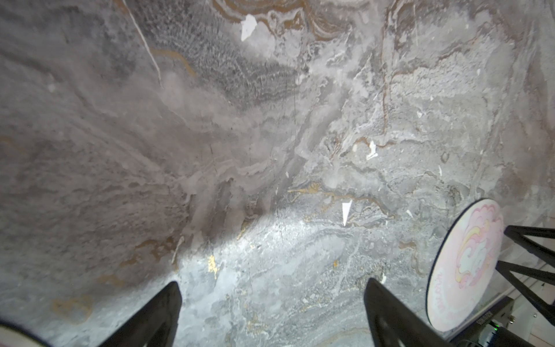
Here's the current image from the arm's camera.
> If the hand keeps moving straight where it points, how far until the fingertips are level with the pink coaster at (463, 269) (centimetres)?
It's 11.2 cm.
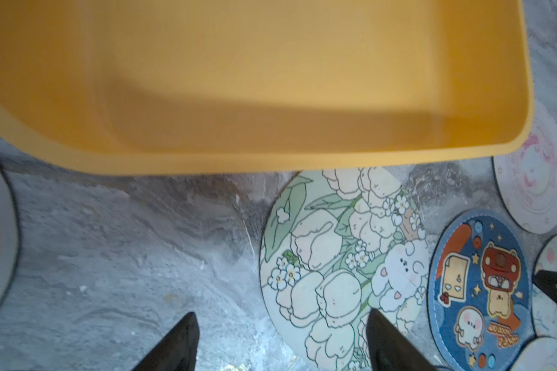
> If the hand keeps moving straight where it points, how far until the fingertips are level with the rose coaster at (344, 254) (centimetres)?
It's 9.0 cm.
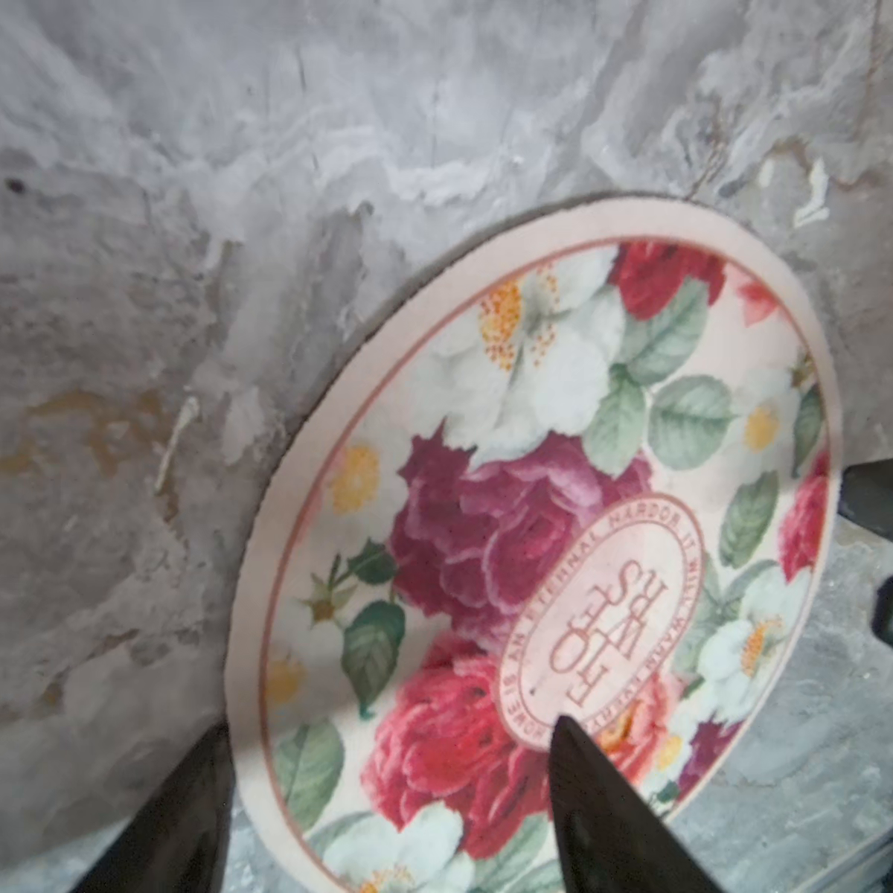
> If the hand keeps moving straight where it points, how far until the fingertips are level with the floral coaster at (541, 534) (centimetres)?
It's 2.6 cm.
